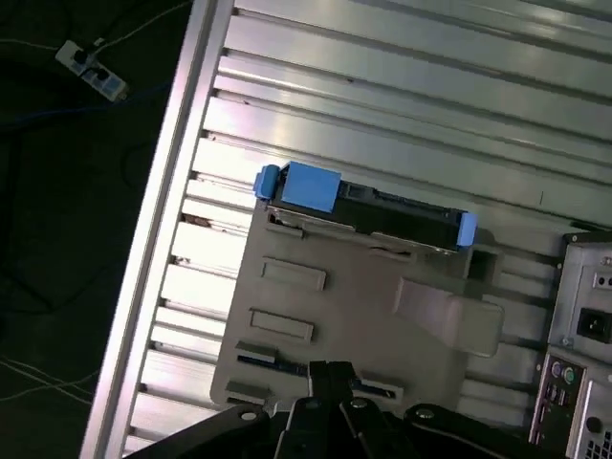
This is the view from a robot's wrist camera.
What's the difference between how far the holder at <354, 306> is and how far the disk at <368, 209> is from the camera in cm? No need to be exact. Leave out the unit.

14

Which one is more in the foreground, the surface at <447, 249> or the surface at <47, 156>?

surface at <447, 249>

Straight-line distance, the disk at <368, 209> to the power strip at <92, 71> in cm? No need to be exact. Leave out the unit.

128

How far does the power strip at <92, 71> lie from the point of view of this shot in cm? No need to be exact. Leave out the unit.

115

